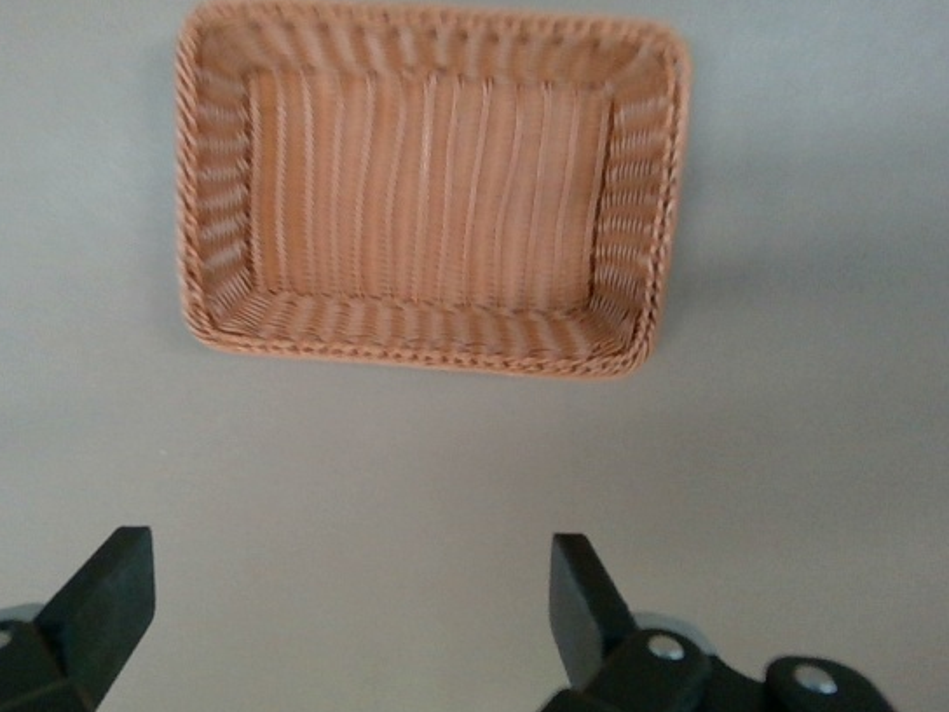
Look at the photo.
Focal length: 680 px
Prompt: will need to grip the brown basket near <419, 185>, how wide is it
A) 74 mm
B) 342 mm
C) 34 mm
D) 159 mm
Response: B

